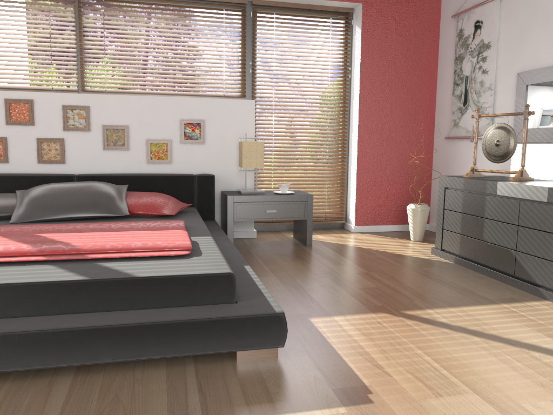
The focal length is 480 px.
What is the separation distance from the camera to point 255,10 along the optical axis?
434 centimetres

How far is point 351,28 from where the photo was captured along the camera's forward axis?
14.9ft

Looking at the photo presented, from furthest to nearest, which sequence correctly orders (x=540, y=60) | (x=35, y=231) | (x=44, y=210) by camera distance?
1. (x=540, y=60)
2. (x=44, y=210)
3. (x=35, y=231)

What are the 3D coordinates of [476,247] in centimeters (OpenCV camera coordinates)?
(133, 27, 320)

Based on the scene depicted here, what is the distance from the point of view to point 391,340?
203cm

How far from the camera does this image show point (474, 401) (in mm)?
1541

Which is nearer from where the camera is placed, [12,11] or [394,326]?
[394,326]

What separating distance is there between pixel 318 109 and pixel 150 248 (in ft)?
9.23

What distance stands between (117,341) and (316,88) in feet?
11.3

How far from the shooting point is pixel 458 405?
1517 millimetres

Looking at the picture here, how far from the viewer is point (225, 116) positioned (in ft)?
13.4

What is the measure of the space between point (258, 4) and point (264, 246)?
216cm

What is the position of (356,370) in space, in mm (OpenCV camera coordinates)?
(290, 594, 1746)

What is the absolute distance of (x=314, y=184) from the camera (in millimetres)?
4622

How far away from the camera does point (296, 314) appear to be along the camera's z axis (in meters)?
2.32

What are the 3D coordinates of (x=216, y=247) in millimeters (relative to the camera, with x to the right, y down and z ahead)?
(-293, 198, 2353)

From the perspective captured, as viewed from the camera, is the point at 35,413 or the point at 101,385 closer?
the point at 35,413

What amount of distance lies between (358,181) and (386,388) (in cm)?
307

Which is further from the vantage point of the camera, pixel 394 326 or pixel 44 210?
pixel 44 210

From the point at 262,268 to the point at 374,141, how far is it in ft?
6.50

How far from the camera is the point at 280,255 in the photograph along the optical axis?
3.58 m

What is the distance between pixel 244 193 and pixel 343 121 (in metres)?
1.36

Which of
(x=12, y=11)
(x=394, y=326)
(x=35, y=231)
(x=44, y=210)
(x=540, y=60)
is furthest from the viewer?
(x=12, y=11)
